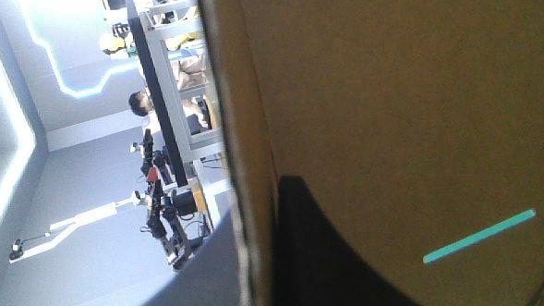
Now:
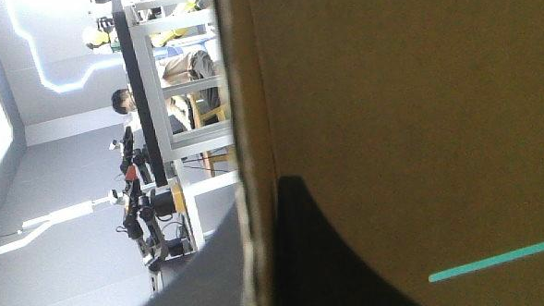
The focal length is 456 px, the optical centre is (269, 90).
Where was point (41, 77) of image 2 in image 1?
[59, 83]
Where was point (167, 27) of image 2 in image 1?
[180, 30]
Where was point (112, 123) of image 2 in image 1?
[131, 126]
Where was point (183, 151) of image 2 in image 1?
[201, 151]
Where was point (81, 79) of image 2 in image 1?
[99, 85]
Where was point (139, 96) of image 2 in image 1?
[157, 99]
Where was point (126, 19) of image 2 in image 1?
[141, 25]
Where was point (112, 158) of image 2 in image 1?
[133, 160]
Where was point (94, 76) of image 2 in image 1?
[112, 80]
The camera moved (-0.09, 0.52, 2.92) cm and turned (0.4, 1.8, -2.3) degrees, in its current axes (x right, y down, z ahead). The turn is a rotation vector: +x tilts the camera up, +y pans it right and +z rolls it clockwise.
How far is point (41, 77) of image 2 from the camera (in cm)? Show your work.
Same point in image 1: (59, 83)
Lens distortion: small
With the camera's turn undone = (59, 83) rotated by (-0.4, -1.8, 2.3) degrees = (42, 77)
Disparity in x = 42 - 41 = 1 px, too small to triangulate
Depth ~ 488.0 cm
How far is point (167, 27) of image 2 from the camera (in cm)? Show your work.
Same point in image 1: (180, 30)
Lens distortion: small
With the camera's turn undone = (180, 30) rotated by (-0.4, -1.8, 2.3) degrees = (168, 29)
Disparity in y = 29 - 27 = 2 px, too small to triangulate
Depth ~ 181.9 cm
